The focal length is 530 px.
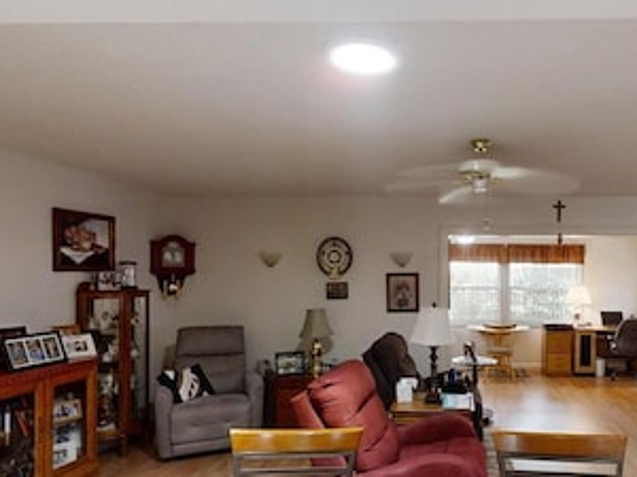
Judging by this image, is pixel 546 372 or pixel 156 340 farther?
pixel 546 372

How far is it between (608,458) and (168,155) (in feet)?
10.6

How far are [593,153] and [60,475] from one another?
13.1 ft

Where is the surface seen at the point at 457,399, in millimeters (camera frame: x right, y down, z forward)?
(936, 1071, 3357)

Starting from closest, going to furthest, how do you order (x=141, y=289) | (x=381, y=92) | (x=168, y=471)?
1. (x=381, y=92)
2. (x=168, y=471)
3. (x=141, y=289)

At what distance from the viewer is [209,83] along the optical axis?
241cm

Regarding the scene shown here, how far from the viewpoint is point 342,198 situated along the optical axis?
5.34 meters

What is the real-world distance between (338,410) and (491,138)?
1662 millimetres

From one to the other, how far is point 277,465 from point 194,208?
2.68 m

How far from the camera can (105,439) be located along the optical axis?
178 inches

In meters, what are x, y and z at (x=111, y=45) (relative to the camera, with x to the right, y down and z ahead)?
(-0.66, -0.66, 2.12)

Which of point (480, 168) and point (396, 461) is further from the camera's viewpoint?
point (480, 168)

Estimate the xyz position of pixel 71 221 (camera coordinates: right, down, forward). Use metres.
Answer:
(-1.71, -0.10, 4.50)

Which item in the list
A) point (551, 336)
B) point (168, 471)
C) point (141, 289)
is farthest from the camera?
point (551, 336)

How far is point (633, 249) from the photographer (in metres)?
7.44

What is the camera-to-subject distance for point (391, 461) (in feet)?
8.93

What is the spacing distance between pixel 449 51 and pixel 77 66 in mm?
1416

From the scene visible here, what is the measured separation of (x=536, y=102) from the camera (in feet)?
7.44

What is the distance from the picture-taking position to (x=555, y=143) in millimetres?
2868

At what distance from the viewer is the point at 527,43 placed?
174 cm

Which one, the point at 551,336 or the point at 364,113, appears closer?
the point at 364,113

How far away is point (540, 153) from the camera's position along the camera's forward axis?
3.11 metres

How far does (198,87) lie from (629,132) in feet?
6.96
